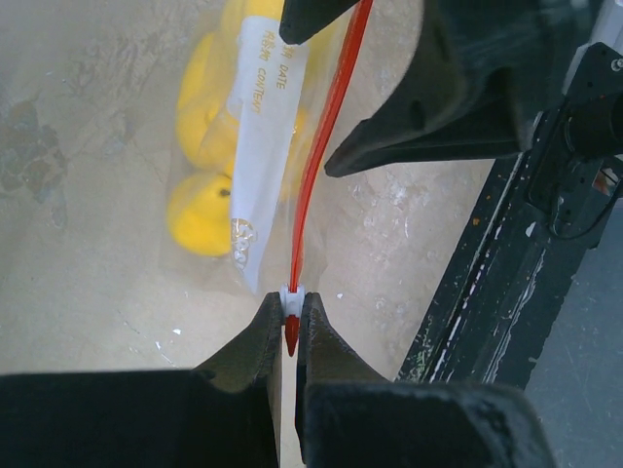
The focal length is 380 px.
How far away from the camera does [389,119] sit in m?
0.118

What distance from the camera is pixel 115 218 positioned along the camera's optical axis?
35.3cm

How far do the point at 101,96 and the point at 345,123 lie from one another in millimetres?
232

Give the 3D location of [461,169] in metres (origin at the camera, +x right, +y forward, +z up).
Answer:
(0.160, 0.415, 0.075)

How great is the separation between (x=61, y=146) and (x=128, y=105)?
70mm

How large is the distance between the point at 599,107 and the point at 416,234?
0.747ft

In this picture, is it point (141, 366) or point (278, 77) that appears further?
point (141, 366)

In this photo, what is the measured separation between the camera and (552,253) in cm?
43.0

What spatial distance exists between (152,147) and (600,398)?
0.577 meters

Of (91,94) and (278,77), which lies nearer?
(278,77)

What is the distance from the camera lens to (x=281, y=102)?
0.181 m

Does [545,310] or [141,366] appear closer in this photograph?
[141,366]

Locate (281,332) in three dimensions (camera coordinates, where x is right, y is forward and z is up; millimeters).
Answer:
(-10, 105, -27)

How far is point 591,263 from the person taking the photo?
0.441 meters

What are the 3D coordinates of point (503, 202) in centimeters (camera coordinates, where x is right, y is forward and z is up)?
(21.2, 42.6, 3.9)

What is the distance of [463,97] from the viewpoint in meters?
0.086

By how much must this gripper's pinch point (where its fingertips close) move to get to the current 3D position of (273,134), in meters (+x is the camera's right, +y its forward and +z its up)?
(-0.012, 0.030, 0.073)

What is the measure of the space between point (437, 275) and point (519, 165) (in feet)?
0.524

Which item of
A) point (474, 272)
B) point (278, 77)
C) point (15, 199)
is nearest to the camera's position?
point (278, 77)

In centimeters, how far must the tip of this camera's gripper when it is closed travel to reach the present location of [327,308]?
25.1

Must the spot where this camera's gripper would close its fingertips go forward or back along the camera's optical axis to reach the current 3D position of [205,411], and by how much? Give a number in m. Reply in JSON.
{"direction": "back", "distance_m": 0.106}

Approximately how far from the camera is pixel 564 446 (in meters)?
0.444

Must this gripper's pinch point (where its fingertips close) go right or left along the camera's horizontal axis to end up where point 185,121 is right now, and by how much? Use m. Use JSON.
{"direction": "left", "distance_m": 0.100}

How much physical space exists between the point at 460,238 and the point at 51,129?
420mm

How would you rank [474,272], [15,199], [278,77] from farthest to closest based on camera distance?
[474,272]
[15,199]
[278,77]

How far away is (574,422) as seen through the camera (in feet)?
1.462

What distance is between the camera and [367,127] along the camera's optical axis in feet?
0.429
